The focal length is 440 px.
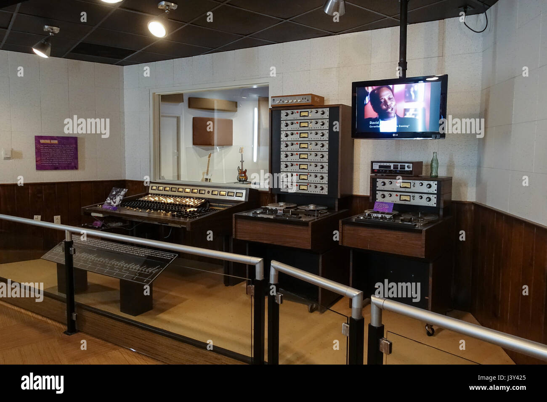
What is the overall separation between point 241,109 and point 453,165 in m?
2.54

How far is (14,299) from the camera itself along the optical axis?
397 centimetres

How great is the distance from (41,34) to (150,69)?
154 centimetres

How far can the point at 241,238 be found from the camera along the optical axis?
415 centimetres

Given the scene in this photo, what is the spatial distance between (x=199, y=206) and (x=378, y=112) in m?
2.19

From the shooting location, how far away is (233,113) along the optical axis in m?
5.41

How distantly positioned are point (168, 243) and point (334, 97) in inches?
100

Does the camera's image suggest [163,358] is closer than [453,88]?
Yes

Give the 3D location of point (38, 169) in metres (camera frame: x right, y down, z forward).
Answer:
(-2.94, -0.40, 5.54)

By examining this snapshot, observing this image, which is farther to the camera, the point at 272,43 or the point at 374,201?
the point at 272,43

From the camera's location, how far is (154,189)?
5648 mm

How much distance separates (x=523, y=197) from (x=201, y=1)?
2.80 metres

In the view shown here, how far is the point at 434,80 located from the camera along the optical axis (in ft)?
11.5

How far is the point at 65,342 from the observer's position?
329cm

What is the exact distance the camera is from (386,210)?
384 cm

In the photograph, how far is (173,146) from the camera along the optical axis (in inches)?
235

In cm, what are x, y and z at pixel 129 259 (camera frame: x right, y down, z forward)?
(-99, 40, 305)

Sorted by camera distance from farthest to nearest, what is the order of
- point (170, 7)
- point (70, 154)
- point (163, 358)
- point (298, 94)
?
point (70, 154) → point (298, 94) → point (170, 7) → point (163, 358)

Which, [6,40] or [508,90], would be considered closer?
[508,90]

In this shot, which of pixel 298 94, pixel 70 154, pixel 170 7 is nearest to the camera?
pixel 170 7

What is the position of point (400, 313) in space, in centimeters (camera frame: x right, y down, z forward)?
(46, 41, 161)

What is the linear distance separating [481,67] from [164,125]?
3.92 meters

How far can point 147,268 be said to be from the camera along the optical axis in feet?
9.75
